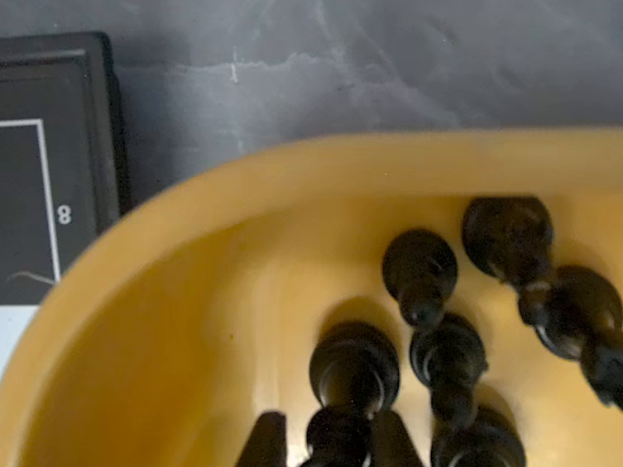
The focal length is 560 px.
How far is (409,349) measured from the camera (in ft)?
0.408

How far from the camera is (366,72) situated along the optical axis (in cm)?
11.6

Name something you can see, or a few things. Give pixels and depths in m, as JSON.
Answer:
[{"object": "yellow tray", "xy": [67, 330], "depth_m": 0.066}]

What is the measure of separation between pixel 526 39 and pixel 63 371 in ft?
0.322

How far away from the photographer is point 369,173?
5.6 cm

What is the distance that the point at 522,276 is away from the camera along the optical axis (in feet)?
0.359

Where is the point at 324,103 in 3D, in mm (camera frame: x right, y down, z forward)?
(3, -27, 119)

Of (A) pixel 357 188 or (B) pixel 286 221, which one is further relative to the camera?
(B) pixel 286 221

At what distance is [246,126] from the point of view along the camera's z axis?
123 millimetres

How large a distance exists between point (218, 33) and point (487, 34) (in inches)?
2.29

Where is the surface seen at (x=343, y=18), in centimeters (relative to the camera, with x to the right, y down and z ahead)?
(0.7, -4.3, 11.3)

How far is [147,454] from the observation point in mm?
107

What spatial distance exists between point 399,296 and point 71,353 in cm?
6.4

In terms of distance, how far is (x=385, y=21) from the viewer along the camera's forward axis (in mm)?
112

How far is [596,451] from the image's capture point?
0.128 meters

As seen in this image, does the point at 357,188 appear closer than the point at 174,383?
Yes

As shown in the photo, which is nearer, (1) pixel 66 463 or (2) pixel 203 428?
(1) pixel 66 463
